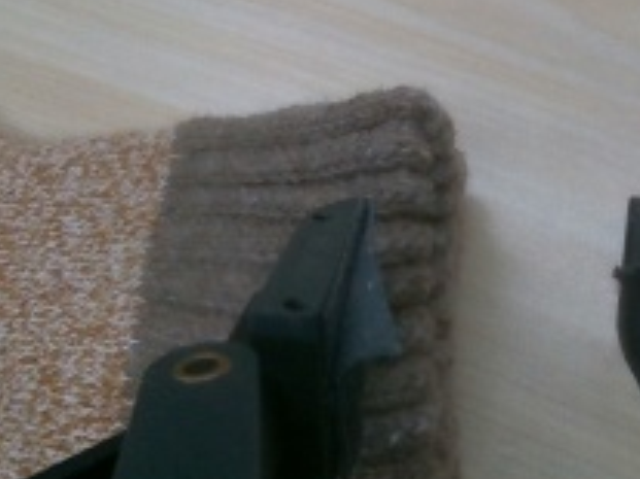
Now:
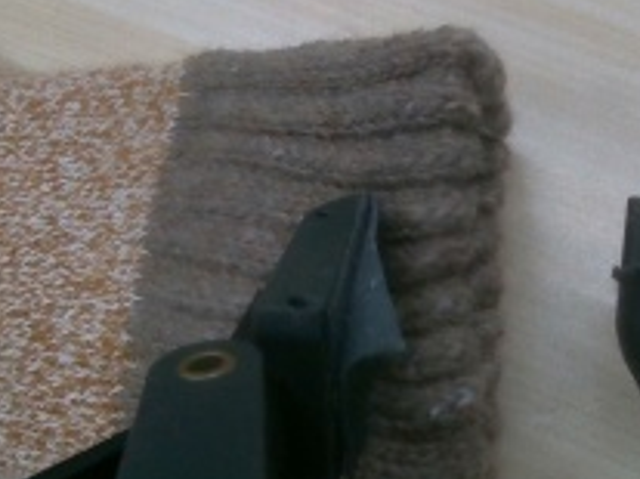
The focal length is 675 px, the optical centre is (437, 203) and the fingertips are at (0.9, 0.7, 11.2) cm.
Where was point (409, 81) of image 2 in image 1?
[369, 132]
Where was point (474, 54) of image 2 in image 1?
[425, 108]
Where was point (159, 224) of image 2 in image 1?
[153, 274]
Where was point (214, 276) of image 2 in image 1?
[204, 320]
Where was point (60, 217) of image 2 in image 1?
[64, 271]
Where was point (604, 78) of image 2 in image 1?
[554, 132]
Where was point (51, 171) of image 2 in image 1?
[55, 229]
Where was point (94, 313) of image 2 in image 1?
[95, 357]
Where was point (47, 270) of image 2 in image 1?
[54, 319]
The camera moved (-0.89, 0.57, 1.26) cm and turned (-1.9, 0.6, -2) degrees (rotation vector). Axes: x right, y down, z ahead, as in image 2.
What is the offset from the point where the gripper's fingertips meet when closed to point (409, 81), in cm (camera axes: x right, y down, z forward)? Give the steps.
Same point in image 1: (369, 132)
Lens distortion: small
Corrected for the turn = (369, 132) rotated by (1.9, -0.6, 2) degrees = (364, 107)
Parallax in x = 364 - 409 = -45 px
Pixels from centre = 364 - 437 = -73 px
Depth = (focal length * move right - pixels from centre * move ahead) / parallax = (675 * (-0.89) - (-73) * 1.26) / (-45) = (-600.75 - (-91.98)) / (-45) = -508.77 / (-45) = 11.3 cm
Right of the camera = (x - centre x) * depth / focal length = (409 - 437) * 11.3 / 675 = -0.5 cm
Down from the camera = (y - centre y) * depth / focal length = (81 - 203) * 11.3 / 675 = -2.0 cm
Offset = (right, down, depth) - fingertips = (-0.5, -2.0, 11.3) - (0.9, 0.7, 11.2) = (-1.4, -2.7, 0.1) cm
Between the fingers? no
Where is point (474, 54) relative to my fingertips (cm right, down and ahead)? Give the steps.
Same point in image 1: (425, 108)
Lens distortion: small
Corrected for the turn = (425, 108) rotated by (1.9, -0.6, 2) degrees = (422, 85)
Parallax in x = 422 - 474 = -52 px
Pixels from centre = 422 - 437 = -15 px
Depth = (focal length * move right - pixels from centre * move ahead) / parallax = (675 * (-0.89) - (-15) * 1.26) / (-52) = (-600.75 - (-18.9)) / (-52) = -581.85 / (-52) = 11.2 cm
Right of the camera = (x - centre x) * depth / focal length = (474 - 437) * 11.2 / 675 = 0.6 cm
Down from the camera = (y - centre y) * depth / focal length = (54 - 203) * 11.2 / 675 = -2.5 cm
Offset = (right, down, depth) - fingertips = (0.6, -2.5, 11.2) - (0.9, 0.7, 11.2) = (-0.3, -3.2, 0.0) cm
Between the fingers? no
